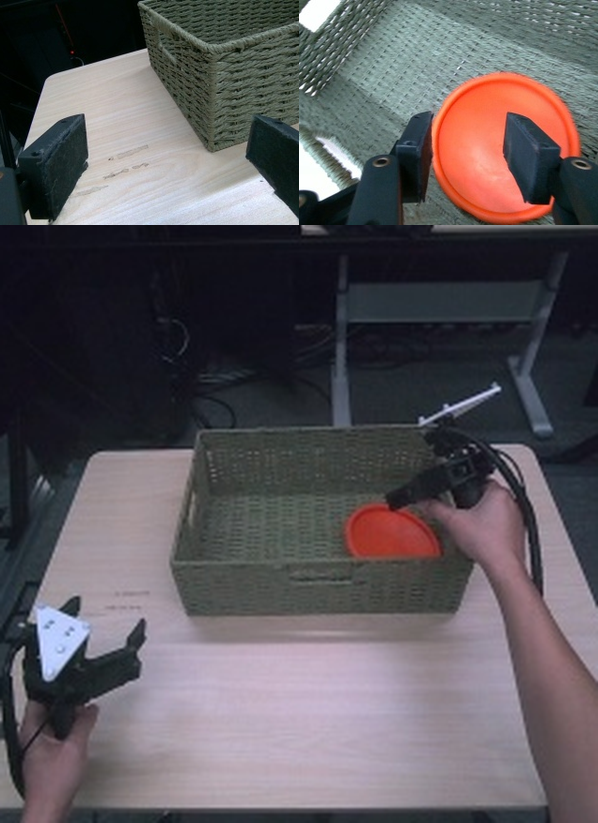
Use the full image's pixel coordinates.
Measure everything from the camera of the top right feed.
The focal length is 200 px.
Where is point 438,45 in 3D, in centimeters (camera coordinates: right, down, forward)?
(-1.6, -9.8, 29.9)

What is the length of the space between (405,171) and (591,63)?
0.248m

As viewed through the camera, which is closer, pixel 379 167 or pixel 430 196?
pixel 379 167

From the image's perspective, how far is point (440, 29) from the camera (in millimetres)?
306

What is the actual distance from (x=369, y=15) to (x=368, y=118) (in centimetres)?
17.2

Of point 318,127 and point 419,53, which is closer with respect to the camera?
point 318,127

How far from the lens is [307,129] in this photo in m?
0.191

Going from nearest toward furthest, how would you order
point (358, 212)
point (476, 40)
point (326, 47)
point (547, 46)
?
1. point (358, 212)
2. point (547, 46)
3. point (476, 40)
4. point (326, 47)

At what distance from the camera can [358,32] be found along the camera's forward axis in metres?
0.331

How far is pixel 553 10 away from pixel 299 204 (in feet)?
0.876

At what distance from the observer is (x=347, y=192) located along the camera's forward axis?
0.067 m

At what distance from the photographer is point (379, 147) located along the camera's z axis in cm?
27.6

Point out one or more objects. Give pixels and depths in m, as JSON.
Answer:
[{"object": "round orange plastic dish", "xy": [482, 145], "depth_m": 0.205}]

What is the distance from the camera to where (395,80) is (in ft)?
0.991

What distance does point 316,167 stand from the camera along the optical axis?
0.305 meters

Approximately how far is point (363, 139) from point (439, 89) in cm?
13.0

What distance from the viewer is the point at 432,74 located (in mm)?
287

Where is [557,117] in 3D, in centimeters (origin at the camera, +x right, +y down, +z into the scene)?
(10.4, 0.5, 19.3)
